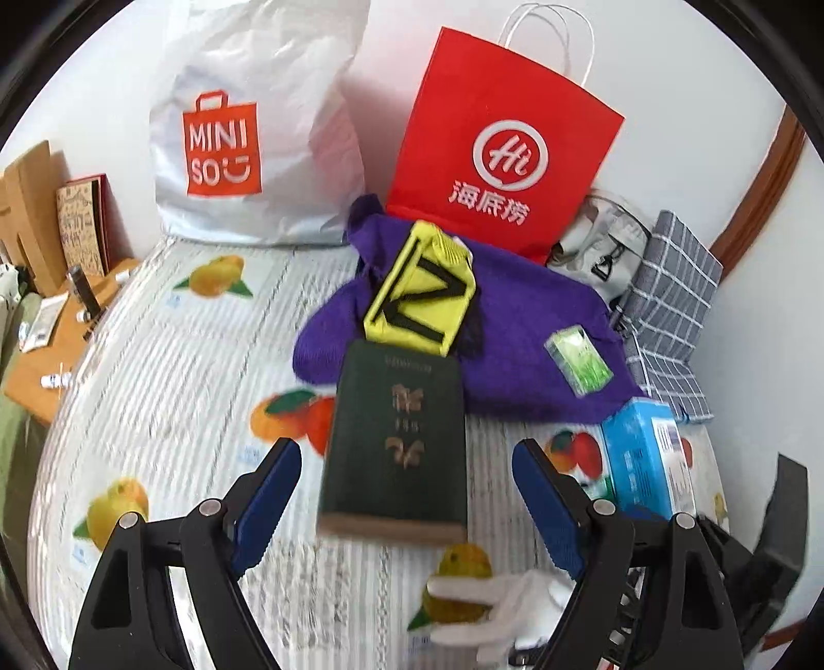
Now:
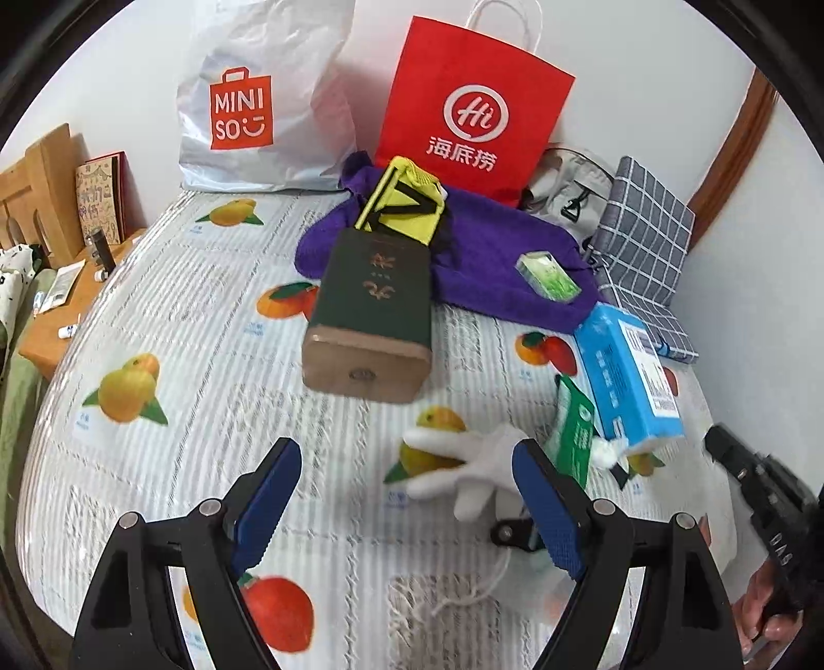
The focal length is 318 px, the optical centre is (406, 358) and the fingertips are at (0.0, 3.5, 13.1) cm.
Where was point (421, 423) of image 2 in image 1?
[444, 566]
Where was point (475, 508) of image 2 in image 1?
[495, 658]
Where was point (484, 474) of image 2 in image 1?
[509, 633]
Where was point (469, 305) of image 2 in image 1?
[497, 407]
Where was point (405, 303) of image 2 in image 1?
[436, 461]
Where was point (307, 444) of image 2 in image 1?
[326, 597]
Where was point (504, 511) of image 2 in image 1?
[522, 644]
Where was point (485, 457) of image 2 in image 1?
[508, 618]
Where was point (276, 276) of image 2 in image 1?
[271, 379]
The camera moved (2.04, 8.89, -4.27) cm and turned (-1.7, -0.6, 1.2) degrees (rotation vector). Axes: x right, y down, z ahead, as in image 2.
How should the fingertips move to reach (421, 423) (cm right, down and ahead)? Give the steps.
Match in image 1: (444, 566)
Lens distortion: too large to triangulate
Depth by eye ~ 23.1 cm
Right of the camera = (x - centre x) * depth / focal length = (421 - 406) * 23.1 / 318 = 1.1 cm
Down from the camera = (y - centre y) * depth / focal length = (423 - 358) * 23.1 / 318 = 4.7 cm
From the fingertips = (right, down, depth) - fingertips = (1.1, 4.7, 23.1) - (0.0, 3.5, 13.1) = (1.1, 1.2, 10.0) cm
Would closing now pinch that exact spot? no
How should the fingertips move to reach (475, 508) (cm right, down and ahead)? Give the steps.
Match in image 1: (495, 658)
Lens distortion: too large to triangulate
Depth by eye ~ 17.3 cm
Right of the camera ~ 4.1 cm
Down from the camera ~ 9.0 cm
From the fingertips = (right, down, depth) - fingertips = (4.1, 9.0, 17.3) - (0.0, 3.5, 13.1) = (4.1, 5.5, 4.2) cm
Would closing now pinch that exact spot? no
